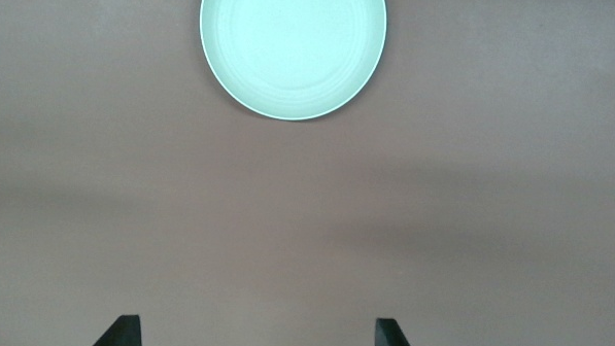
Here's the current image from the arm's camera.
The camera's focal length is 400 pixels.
vertical gripper-frame offset to the green plate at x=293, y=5 (mm)? A rough figure will do. Answer: up: 239 millimetres
Estimate the left/right move needed to align the gripper with the green plate. Measure in mm. A rough figure will do. Answer: right: 21 millimetres
How far forward must the end effector still travel before its fingertips draw even with the green plate (mm)? A rough figure will do. Answer: 359 millimetres
